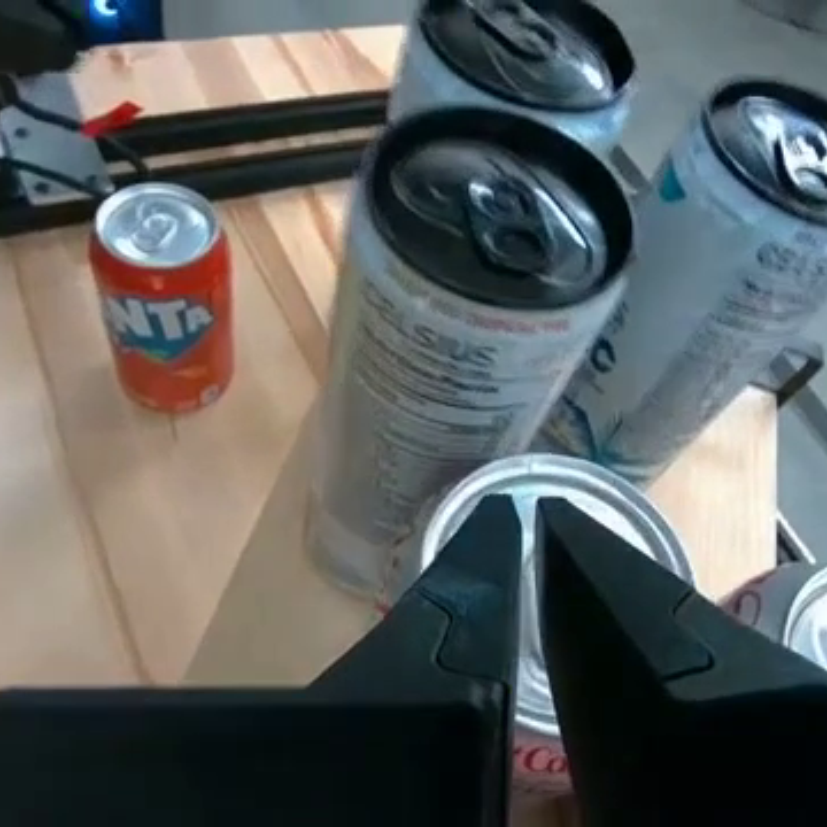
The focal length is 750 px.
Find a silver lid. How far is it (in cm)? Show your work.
Location: (157, 226)
Edges: (95, 226), (217, 226)
Size in the image = 217 - 95 = 122 px
Real size ≈ 5.3 cm
Distance = focal length · real size / size in the image = 750 · 5.3 / 122 = 32.6 cm
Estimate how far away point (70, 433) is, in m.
0.407
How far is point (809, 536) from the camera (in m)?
1.495
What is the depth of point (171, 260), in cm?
33.8
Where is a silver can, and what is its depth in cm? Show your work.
Location: (499, 56)
Edges: (405, 47), (632, 84)
Size in the image = √((632 - 405)² + (84 - 47)²) = 230 px
Real size ≈ 5.3 cm
Distance = focal length · real size / size in the image = 750 · 5.3 / 230 = 17.3 cm
